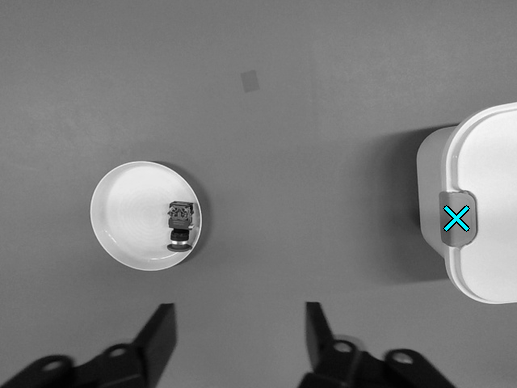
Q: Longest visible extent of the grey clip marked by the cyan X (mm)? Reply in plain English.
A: The object referred to as the grey clip marked by the cyan X is roughly 67 mm long.
